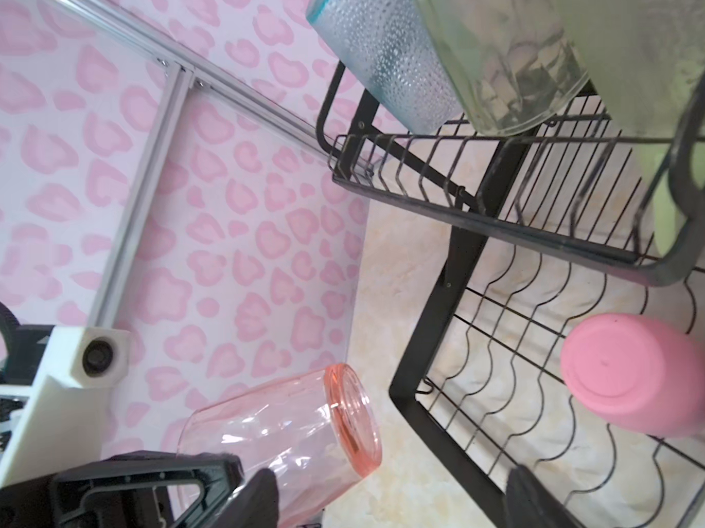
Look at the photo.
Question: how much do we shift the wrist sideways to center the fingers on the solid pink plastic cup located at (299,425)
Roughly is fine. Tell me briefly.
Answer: 46 millimetres left, approximately.

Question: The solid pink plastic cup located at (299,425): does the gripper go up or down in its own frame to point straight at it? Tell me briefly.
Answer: Move the gripper down.

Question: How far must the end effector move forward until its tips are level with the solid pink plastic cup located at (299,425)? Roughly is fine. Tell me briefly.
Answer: About 77 millimetres.

